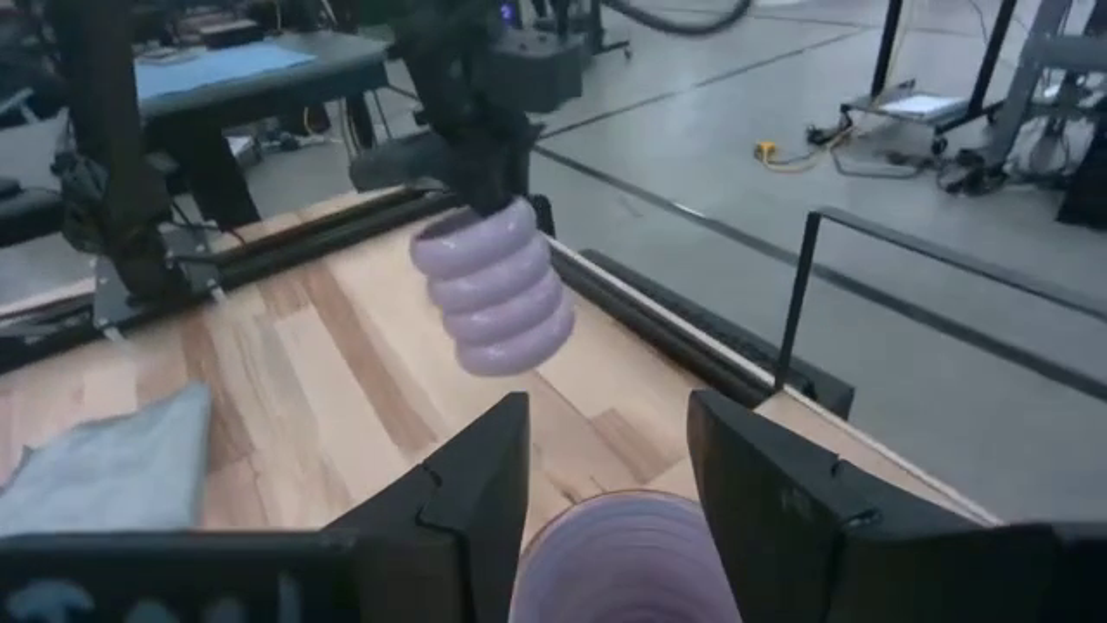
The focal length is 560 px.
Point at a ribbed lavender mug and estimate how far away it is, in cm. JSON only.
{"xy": [481, 256], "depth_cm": 32.9}
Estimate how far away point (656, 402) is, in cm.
44.0
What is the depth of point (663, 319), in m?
0.502
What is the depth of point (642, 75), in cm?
433.2
